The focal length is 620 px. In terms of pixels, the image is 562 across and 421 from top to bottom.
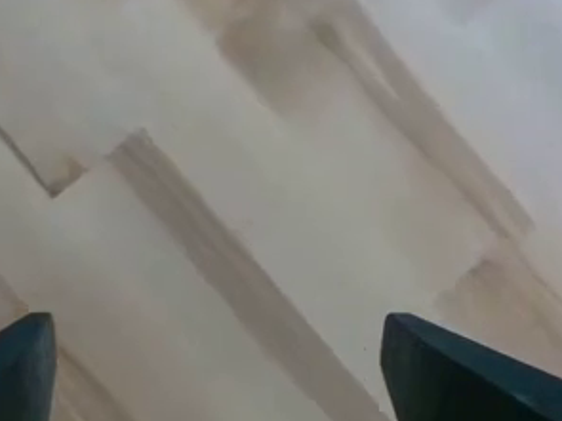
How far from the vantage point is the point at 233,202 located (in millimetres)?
242

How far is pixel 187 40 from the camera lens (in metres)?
0.245

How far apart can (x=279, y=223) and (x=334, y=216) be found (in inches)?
0.90

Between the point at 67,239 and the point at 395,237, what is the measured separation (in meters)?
0.129

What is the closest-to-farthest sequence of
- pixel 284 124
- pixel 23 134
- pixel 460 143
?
1. pixel 23 134
2. pixel 284 124
3. pixel 460 143

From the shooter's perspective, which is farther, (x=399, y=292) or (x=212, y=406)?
(x=399, y=292)

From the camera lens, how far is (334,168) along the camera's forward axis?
25.6cm

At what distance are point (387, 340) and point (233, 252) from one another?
0.434 feet

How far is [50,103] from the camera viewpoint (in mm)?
226

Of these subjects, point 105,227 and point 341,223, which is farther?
point 341,223

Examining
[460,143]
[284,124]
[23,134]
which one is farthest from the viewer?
[460,143]

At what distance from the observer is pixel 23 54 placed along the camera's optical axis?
226 millimetres

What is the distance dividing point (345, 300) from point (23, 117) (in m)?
0.142

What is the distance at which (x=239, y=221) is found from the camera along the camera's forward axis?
242 millimetres

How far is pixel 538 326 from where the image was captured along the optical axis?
10.74 inches

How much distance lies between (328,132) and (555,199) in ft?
0.336

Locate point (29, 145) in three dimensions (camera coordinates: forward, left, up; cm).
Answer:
(22.2, 9.4, 2.4)

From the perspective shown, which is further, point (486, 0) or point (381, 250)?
point (486, 0)

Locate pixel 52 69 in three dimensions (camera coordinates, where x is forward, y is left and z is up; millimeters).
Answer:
(228, 87, 54)

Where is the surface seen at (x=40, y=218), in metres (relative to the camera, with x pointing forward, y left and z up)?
(0.220, 0.089, -0.003)

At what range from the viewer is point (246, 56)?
0.251 m

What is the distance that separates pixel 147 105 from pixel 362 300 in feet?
0.372

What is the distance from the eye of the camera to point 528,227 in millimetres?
278
